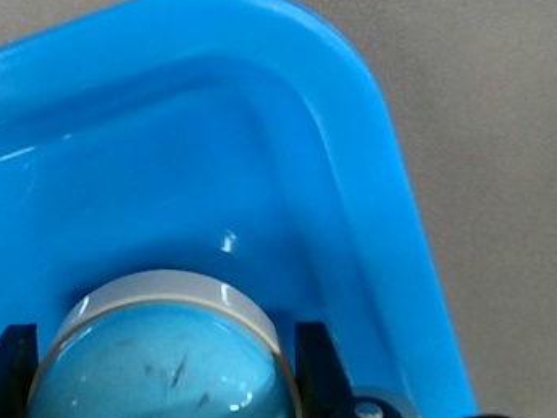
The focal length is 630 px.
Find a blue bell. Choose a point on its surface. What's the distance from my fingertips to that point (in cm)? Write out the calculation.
Where the fingertips would meet: at (164, 347), depth ≈ 16.4 cm
Blue bell: at (167, 401), depth ≈ 11.8 cm
Ahead = object depth − fingertip depth = 11.8 − 16.4 = -4.6 cm
Right of the fingertips ≈ 0.4 cm
Down from the fingertips ≈ -0.6 cm
Straight-line distance = √(ahead² + right² + down²) = √((-4.6)² + 0.4² + (-0.6)²) = 4.7 cm
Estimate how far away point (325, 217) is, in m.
0.148
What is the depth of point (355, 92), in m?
0.121
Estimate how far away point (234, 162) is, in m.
0.153
